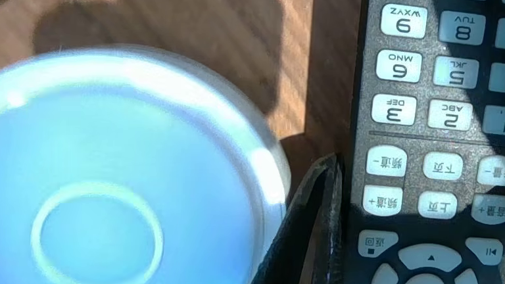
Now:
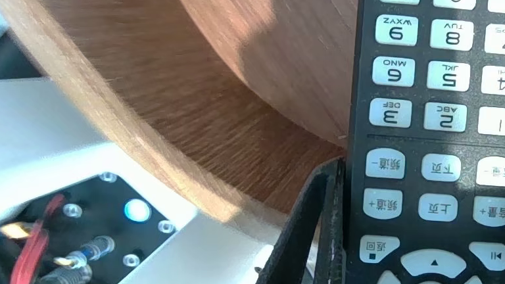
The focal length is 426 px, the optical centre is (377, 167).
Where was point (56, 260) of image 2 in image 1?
out of view
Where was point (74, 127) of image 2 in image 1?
out of view
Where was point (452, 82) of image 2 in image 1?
moved
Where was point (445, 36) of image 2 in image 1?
moved
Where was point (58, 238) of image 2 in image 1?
out of view
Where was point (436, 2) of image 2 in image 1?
moved
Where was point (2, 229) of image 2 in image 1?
out of view
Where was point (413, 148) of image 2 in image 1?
moved
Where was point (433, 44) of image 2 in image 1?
moved
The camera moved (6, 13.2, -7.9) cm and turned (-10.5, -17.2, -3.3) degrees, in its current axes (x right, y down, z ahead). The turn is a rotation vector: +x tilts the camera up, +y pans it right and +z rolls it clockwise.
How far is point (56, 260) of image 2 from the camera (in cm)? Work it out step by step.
Match in image 1: out of view, so can't triangulate
Depth by eye ~ 30.2 cm
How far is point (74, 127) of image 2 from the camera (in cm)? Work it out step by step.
Match in image 1: out of view, so can't triangulate
Depth by eye ~ 24.1 cm
